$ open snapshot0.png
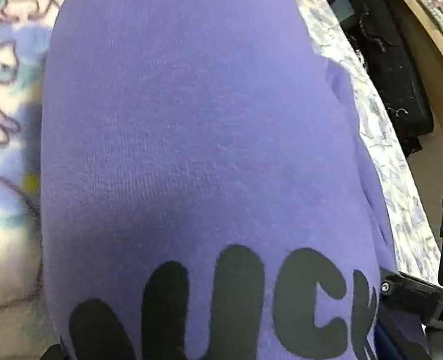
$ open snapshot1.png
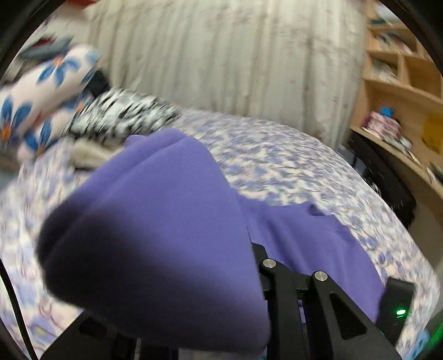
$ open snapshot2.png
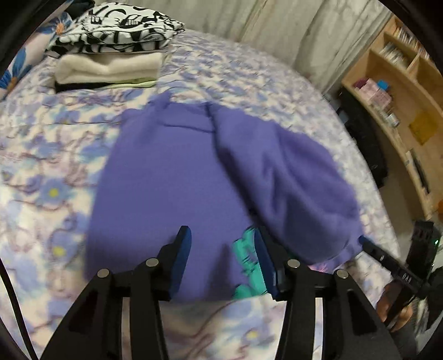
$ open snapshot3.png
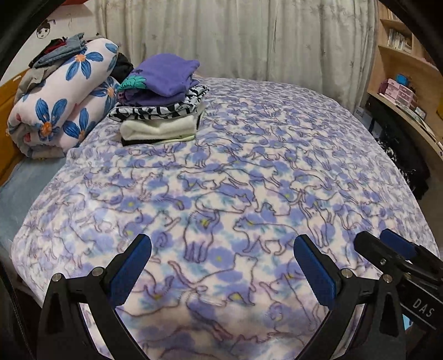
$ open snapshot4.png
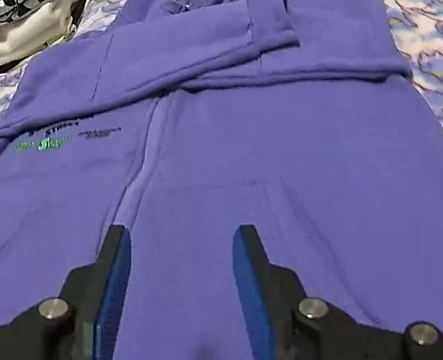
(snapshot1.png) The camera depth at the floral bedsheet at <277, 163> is 56.2 centimeters.
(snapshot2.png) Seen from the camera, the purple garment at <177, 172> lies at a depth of 18.6 centimeters.
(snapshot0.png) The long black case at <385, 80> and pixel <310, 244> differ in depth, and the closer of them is pixel <310, 244>.
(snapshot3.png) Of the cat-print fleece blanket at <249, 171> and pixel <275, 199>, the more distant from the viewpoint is the cat-print fleece blanket at <249, 171>.
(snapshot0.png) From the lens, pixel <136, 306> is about 6.9 centimeters away.
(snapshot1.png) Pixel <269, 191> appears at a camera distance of 41.6 centimeters.
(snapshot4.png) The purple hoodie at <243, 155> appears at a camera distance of 29.7 centimeters.
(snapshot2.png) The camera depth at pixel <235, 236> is 17.2 centimeters.
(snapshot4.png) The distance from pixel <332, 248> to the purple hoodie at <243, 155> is 11.2 centimeters.
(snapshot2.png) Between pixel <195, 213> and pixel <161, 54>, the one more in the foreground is pixel <195, 213>.
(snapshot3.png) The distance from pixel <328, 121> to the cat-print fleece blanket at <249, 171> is 61.6 centimeters.
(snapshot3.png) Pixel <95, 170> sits 39.6 centimeters from the camera.
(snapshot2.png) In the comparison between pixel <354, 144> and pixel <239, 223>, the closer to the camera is pixel <239, 223>.
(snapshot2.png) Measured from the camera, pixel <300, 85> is 76.0 centimeters away.
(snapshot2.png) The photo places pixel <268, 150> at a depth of 21.4 centimeters.
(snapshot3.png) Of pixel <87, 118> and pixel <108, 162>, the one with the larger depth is pixel <87, 118>.
